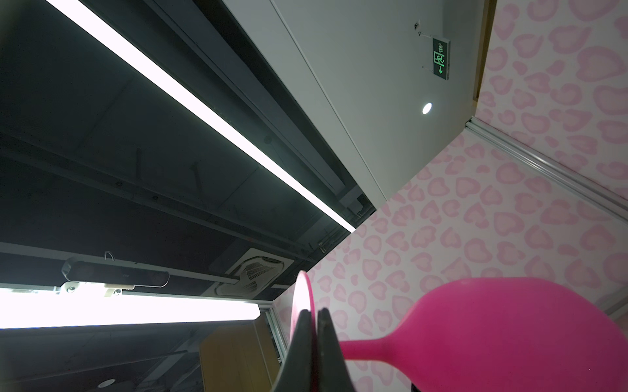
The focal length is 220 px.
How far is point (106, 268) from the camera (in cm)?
39.4
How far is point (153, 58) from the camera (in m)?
1.136
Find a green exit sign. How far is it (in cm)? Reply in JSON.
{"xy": [441, 44], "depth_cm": 167.4}
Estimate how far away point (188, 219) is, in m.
2.085
